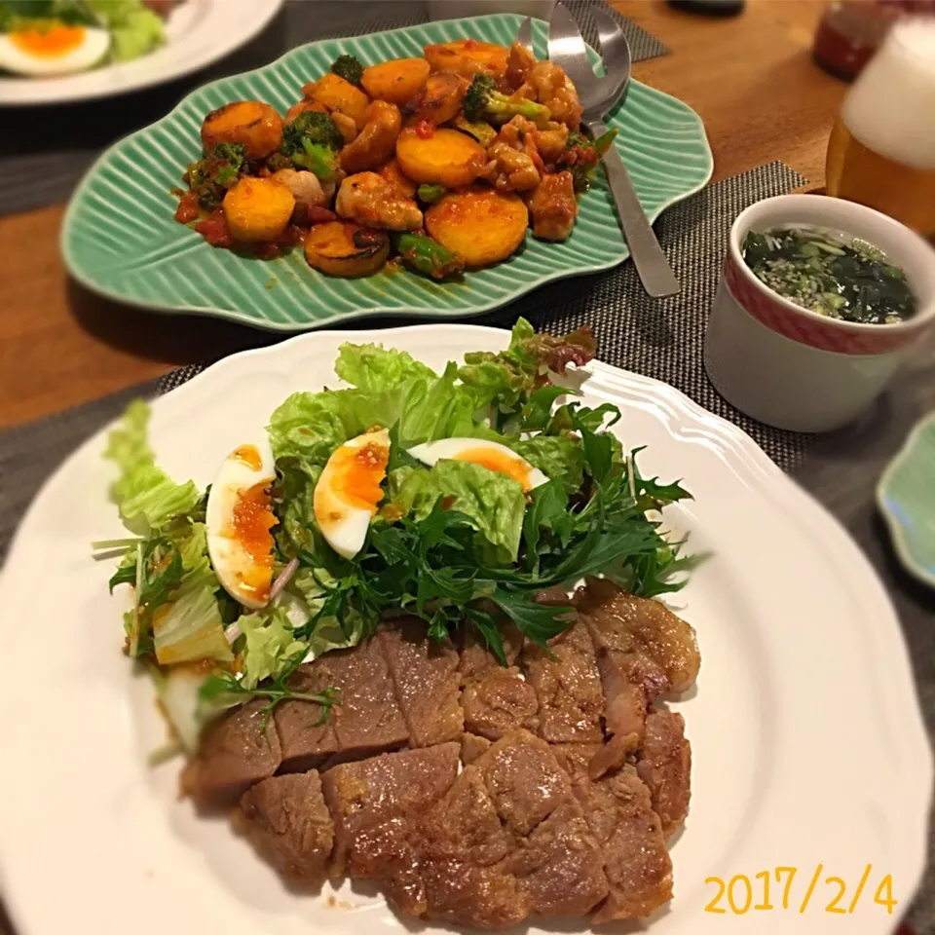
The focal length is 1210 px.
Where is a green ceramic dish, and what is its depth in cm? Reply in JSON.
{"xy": [285, 286], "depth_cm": 62.3}
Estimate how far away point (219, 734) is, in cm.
51.4
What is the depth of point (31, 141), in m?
0.410
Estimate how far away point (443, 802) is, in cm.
51.6
